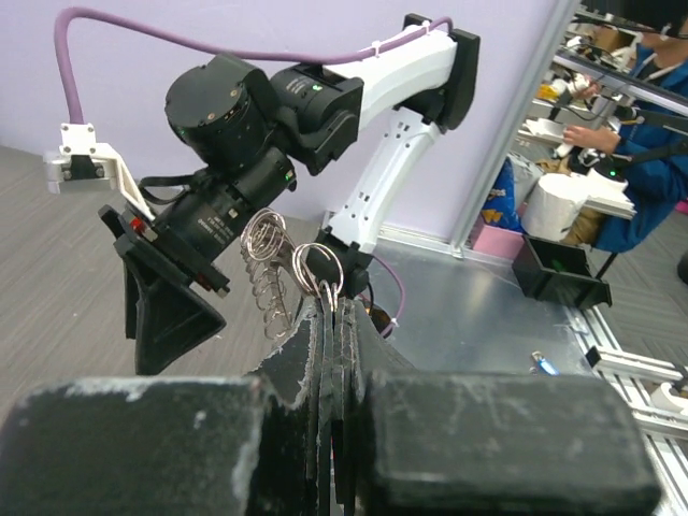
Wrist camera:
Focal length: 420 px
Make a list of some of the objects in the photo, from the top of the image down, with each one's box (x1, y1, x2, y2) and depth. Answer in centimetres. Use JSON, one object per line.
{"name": "blue plastic bag", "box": [481, 158, 524, 232], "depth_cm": 86.5}
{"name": "pink box", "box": [471, 216, 524, 261], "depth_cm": 90.2}
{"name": "black plastic bin", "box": [512, 235, 612, 310], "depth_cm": 78.4}
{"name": "white tape roll", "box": [650, 383, 688, 413], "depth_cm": 68.7}

